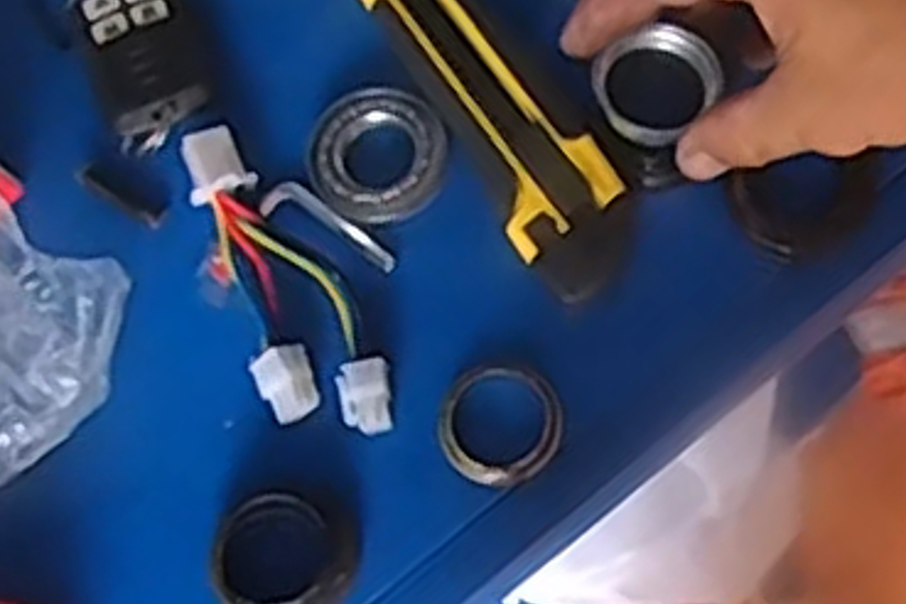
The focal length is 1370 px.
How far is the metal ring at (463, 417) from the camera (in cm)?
42.4
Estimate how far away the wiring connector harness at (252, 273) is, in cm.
42.9
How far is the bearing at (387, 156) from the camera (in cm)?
44.5
